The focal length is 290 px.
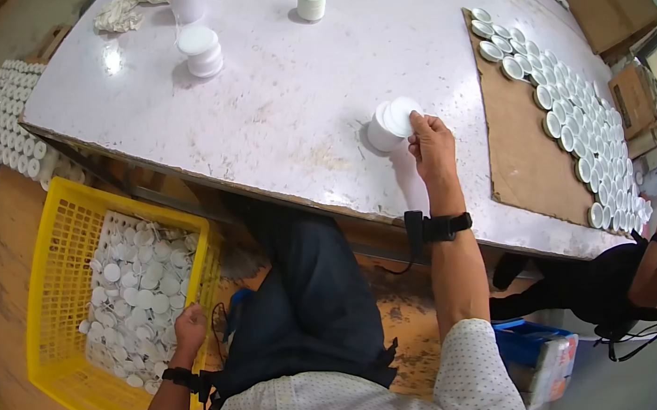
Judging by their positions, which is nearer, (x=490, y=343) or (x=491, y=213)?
(x=490, y=343)

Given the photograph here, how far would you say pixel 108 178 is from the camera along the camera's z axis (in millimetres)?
902

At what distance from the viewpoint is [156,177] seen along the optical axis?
43.50 inches

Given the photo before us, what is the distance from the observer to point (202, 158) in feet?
1.388

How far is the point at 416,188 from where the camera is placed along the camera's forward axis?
0.483m

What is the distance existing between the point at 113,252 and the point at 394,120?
3.569 feet

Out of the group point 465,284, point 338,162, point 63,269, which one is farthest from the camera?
point 63,269

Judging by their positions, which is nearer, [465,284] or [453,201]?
[465,284]

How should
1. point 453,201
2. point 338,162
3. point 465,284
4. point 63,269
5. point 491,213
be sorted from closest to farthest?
1. point 465,284
2. point 453,201
3. point 338,162
4. point 491,213
5. point 63,269

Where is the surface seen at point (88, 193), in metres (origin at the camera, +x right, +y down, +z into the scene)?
(-0.711, -0.012, 0.638)

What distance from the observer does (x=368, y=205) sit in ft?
1.515

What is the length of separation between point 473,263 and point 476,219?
0.175 meters

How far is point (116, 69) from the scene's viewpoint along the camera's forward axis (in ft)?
1.363

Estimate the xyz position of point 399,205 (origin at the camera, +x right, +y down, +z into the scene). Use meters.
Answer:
(0.120, 0.003, 0.474)

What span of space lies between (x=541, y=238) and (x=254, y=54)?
29.30 inches

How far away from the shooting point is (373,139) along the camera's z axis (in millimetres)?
488

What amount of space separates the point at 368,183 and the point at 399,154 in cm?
8.3

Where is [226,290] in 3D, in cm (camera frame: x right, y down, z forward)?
(-39.8, 35.4, 107.5)

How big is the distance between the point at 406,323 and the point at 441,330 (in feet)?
3.102

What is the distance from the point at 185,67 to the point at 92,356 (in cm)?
120.3

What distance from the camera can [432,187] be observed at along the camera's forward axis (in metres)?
0.413

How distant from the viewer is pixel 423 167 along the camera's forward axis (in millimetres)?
426

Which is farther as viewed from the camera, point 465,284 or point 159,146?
point 159,146
